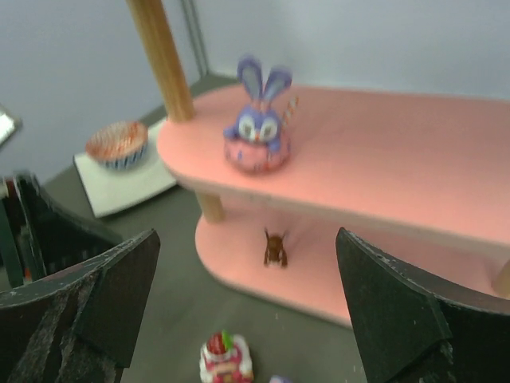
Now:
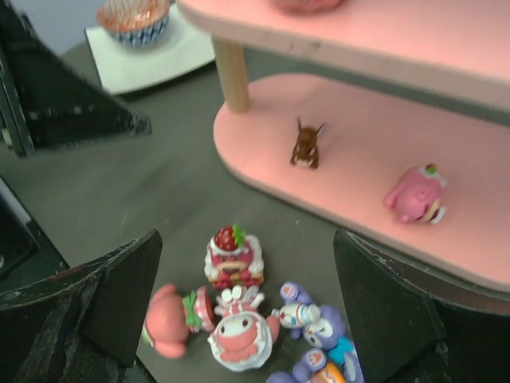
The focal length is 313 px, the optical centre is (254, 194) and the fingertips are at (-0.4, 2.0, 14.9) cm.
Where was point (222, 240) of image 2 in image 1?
[214, 346]
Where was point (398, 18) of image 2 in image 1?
[323, 175]
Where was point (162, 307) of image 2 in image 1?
out of view
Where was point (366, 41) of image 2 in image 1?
[303, 195]
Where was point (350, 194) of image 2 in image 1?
[317, 287]
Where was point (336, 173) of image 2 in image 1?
[303, 270]
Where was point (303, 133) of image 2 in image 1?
[271, 241]
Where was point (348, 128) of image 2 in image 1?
[307, 228]
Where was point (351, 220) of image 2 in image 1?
[321, 310]
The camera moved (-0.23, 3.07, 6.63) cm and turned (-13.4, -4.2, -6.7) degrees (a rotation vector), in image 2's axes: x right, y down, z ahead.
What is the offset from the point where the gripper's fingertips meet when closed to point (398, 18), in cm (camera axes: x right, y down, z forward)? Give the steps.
Same point in image 1: (323, 175)
Lens distortion: small
Without the rotation = (323, 175) rotated by (13.4, 4.2, 6.7) degrees = (357, 108)
Shift in y = 108 - 18 = 90 px
Pixels from centre = 108 - 194 = -86 px
Depth = (focal length * move down - pixels from centre * move ahead) / shift = (313 * 3.07 - (-86) * 6.63) / 90 = (960.91 - (-570.18)) / 90 = 1531.09 / 90 = 17.0 cm
Right of the camera = (x - centre x) * depth / focal length = (398 - 254) * 17.0 / 313 = 7.8 cm
Down from the camera = (y - centre y) * depth / focal length = (18 - 194) * 17.0 / 313 = -9.6 cm
From the fingertips = (right, down, depth) - fingertips = (7.8, -9.6, 17.0) - (-0.4, 2.0, 14.9) = (8.2, -11.6, 2.1) cm
Is that point where the fingertips would close? no
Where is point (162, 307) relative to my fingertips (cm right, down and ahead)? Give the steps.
Same point in image 1: out of view, so can't triangulate
Depth ≈ 25.6 cm
Right of the camera = (x - centre x) * depth / focal length = (162 - 254) * 25.6 / 313 = -7.5 cm
Down from the camera = (y - centre y) * depth / focal length = (307 - 194) * 25.6 / 313 = 9.2 cm
From the fingertips = (right, down, depth) - fingertips = (-7.5, 9.2, 25.6) - (-0.4, 2.0, 14.9) = (-7.1, 7.2, 10.7) cm
Is that point where the fingertips would close? no
